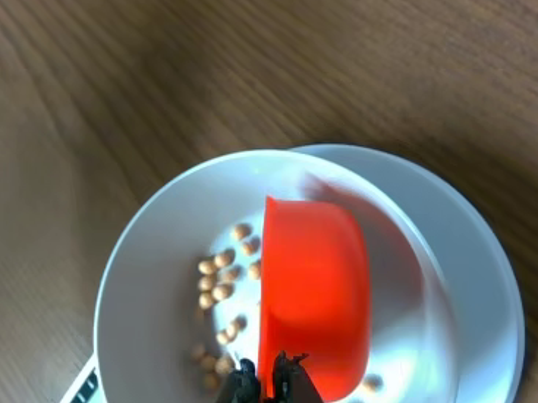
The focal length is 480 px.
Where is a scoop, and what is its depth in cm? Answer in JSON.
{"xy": [314, 261], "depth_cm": 12.7}
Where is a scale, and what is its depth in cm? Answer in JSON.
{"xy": [468, 251], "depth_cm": 16.9}
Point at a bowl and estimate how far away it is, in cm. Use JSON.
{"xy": [151, 326], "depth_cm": 18.7}
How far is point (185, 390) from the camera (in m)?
0.19
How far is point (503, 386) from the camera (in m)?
0.16
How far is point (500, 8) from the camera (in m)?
0.21
